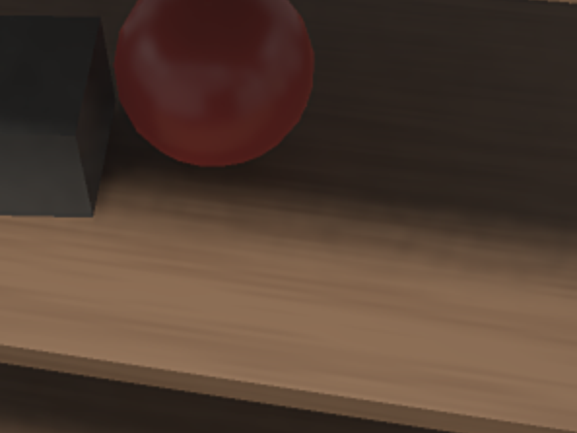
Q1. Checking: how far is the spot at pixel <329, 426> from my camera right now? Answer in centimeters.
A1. approx. 51.7 cm

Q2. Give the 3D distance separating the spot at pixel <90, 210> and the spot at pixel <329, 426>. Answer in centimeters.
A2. approx. 18.1 cm

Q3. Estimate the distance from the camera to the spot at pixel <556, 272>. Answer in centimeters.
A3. approx. 37.0 cm

